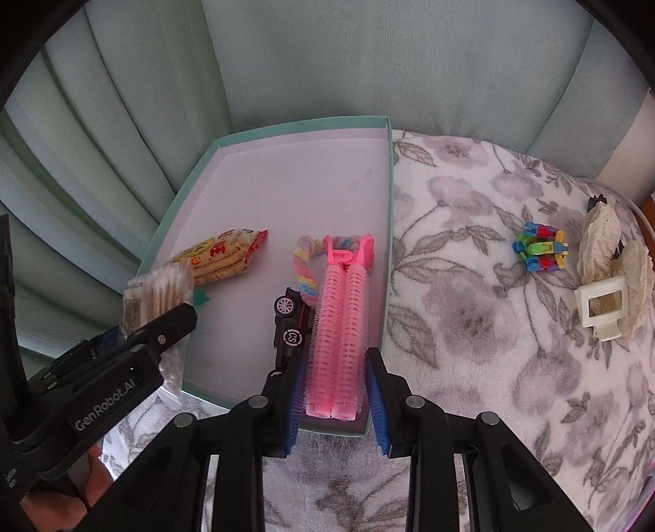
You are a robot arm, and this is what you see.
Query: Of the spot at pixel 398,117 and the spot at pixel 197,339, which sits deeper in the scene?
A. the spot at pixel 398,117
B. the spot at pixel 197,339
Result: A.
Query: Need depth of the spot at pixel 323,165 from the camera.
A. 171 millimetres
B. 244 millimetres
Result: B.
Query: What distance is the spot at pixel 441,316 from the camera at?
A. 161 millimetres
B. 325 millimetres
Result: A.
Query: How far into the scene is the spot at pixel 143,368, counting from the camera?
A. 160 millimetres
B. 78 millimetres
C. 325 millimetres
Result: B.
